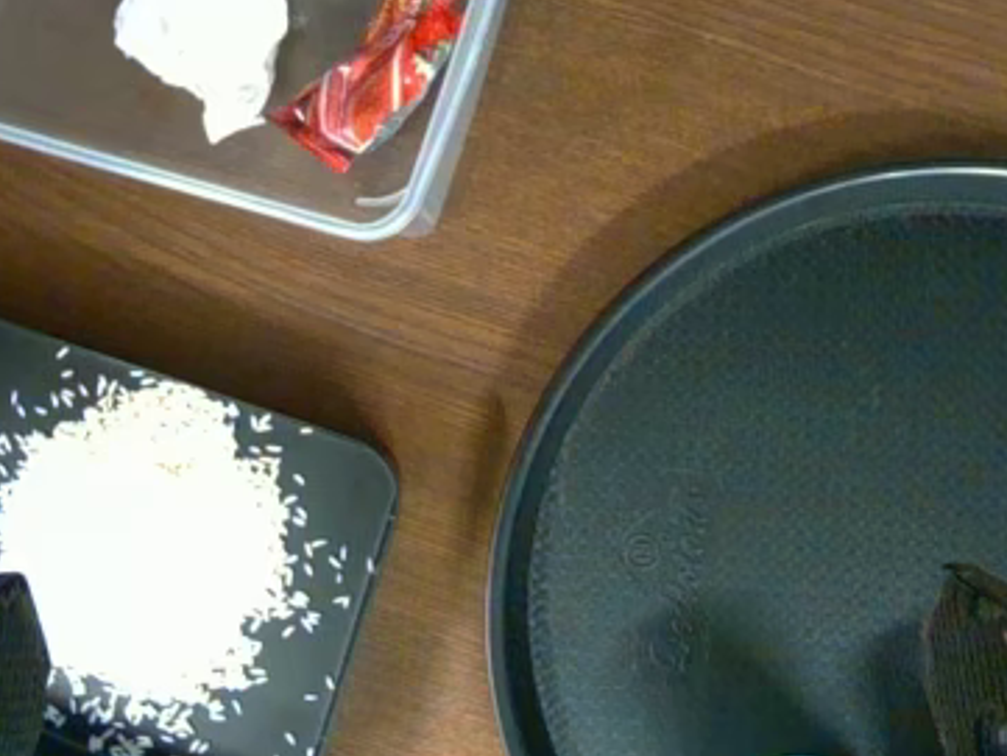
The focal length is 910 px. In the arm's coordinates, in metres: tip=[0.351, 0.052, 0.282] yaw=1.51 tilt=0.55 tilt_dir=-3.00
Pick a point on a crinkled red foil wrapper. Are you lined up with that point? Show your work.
Crinkled red foil wrapper: pixel (355, 104)
Going straight down, the gripper lands at: (567, 434)
Offset right in the picture ≈ -0.086 m
Offset up in the picture ≈ 0.133 m
Picture right, in the arm's axes = (cos(yaw), sin(yaw)) = (cos(1.51), sin(1.51)) = (0.061, 0.998)
Picture up, in the arm's axes = (-sin(yaw), cos(yaw)) = (-0.998, 0.061)
Move = offset right · picture right + offset up · picture up = -0.086 · (0.061, 0.998) + 0.133 · (-0.998, 0.061) = (-0.138, -0.078) m
Goal = tip + move = (0.351, 0.052) + (-0.138, -0.078) = (0.213, -0.026) m
Distance to move = √((-0.138)² + (-0.078)²) = 0.159 m
Lined up (within 0.02 m)? 0.159 ≥ 0.02, so no
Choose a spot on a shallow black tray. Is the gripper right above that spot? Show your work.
Shallow black tray: pixel (949, 364)
Going straight down, the gripper lands at: (567, 434)
Offset right in the picture ≈ 0.153 m
Offset up in the picture ≈ 0.030 m
Picture right, in the arm's axes = (cos(yaw), sin(yaw)) = (cos(1.51), sin(1.51)) = (0.061, 0.998)
Picture up, in the arm's axes = (-sin(yaw), cos(yaw)) = (-0.998, 0.061)
Move = offset right · picture right + offset up · picture up = 0.153 · (0.061, 0.998) + 0.030 · (-0.998, 0.061) = (-0.021, 0.155) m
Goal = tip + move = (0.351, 0.052) + (-0.021, 0.155) = (0.330, 0.207) m
Distance to move = √((-0.021)² + 0.155²) = 0.156 m
Lined up (within 0.02 m)? 0.156 ≥ 0.02, so no
